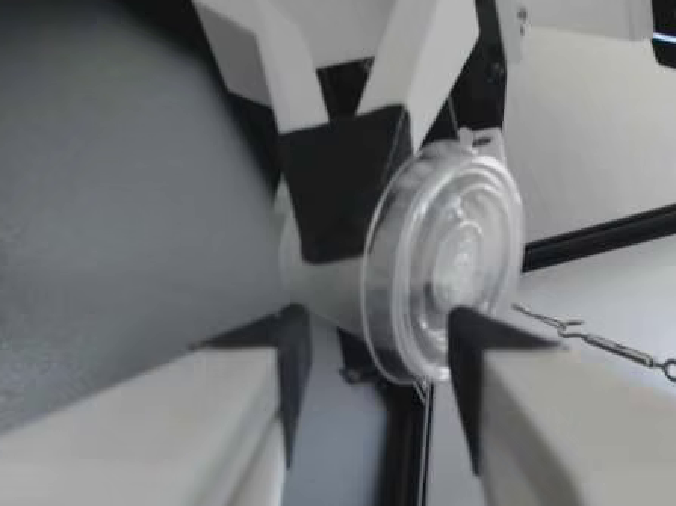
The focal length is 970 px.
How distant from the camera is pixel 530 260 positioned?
781mm

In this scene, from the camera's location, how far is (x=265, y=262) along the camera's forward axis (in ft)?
1.874

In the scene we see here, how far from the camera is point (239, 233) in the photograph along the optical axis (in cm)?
55.1

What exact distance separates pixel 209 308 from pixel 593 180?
41.8 cm

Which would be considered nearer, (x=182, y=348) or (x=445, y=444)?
(x=182, y=348)

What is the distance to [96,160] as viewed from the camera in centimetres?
43.7

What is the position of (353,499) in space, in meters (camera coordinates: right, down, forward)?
(0.010, 0.159, 0.613)

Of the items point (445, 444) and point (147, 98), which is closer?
point (147, 98)

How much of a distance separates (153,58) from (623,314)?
404mm

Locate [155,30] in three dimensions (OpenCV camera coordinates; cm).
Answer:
(-9.7, -11.8, 52.3)

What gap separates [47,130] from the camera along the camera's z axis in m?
0.410

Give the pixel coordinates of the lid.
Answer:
[448,254]

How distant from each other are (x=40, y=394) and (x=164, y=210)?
14.4 cm

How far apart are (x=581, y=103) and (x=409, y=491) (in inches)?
14.66

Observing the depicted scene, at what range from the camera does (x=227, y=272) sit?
0.525m

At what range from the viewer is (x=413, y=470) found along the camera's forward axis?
2.251 ft

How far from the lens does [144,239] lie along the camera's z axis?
45.6 cm

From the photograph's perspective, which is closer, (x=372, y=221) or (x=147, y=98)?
(x=372, y=221)
